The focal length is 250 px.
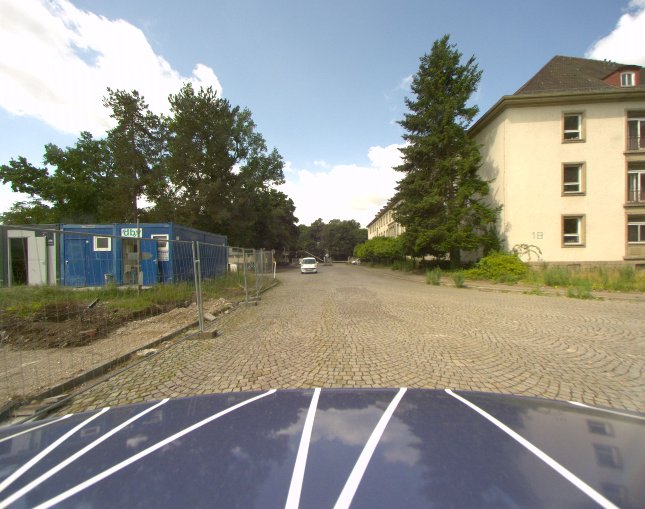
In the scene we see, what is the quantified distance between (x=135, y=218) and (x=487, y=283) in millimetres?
39106

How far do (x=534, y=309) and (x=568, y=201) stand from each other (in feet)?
49.6

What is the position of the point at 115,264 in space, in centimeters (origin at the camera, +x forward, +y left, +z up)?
(1050, 873, -45)

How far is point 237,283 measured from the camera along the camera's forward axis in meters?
12.0

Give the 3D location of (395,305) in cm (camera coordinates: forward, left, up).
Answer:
(844, -243, -172)

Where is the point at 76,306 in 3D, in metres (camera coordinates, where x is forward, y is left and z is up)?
(7.33, 7.29, -1.55)

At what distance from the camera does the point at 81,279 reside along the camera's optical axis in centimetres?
1055

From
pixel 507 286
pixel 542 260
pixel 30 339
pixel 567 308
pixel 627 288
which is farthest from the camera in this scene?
pixel 542 260

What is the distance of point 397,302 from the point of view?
359 inches

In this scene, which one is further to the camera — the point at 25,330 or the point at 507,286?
the point at 507,286

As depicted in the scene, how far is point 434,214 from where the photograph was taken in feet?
71.1

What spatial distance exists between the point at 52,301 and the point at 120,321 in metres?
3.32

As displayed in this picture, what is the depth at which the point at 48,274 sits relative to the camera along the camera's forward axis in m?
10.6

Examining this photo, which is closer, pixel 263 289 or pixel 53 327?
pixel 53 327

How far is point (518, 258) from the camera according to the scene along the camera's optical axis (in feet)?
46.6

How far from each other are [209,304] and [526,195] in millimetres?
20683

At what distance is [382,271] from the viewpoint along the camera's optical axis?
99.9 ft

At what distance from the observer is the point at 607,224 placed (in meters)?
17.4

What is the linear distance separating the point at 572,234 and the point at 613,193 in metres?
3.46

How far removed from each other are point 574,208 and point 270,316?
70.7ft

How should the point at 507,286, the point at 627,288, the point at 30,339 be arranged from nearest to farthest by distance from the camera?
the point at 30,339
the point at 627,288
the point at 507,286

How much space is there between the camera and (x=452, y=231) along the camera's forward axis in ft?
56.8

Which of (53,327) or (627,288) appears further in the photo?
(627,288)
